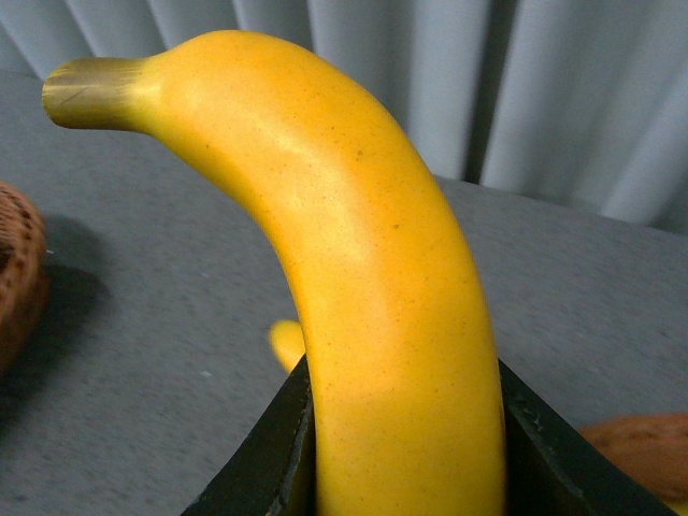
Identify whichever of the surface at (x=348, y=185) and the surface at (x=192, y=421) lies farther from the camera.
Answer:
The surface at (x=192, y=421)
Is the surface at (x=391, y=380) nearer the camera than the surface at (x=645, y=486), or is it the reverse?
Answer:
The surface at (x=391, y=380)
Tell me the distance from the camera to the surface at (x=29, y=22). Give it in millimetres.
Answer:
Approximately 536 mm
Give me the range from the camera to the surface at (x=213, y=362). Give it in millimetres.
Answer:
Approximately 322 mm
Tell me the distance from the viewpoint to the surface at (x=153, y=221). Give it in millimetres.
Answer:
Approximately 426 mm
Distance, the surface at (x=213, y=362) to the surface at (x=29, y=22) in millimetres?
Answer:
Approximately 528 mm
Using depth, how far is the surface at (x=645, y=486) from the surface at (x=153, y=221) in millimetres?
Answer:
Approximately 431 mm
